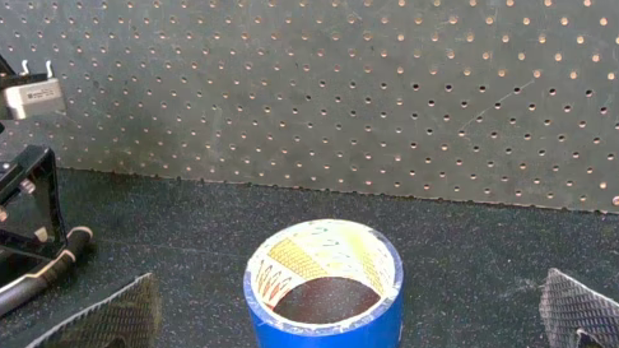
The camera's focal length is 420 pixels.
Q1. How should I move, left or right, to get my gripper in line with the tape roll? Tell me briefly.
A1. In this image, the tape roll sits on the gripper's left.

Q2. Checking: how far is the tape roll from my camera right now (mm)? Tell me briefly.
A2. The z-distance from the camera to the tape roll is 297 millimeters.

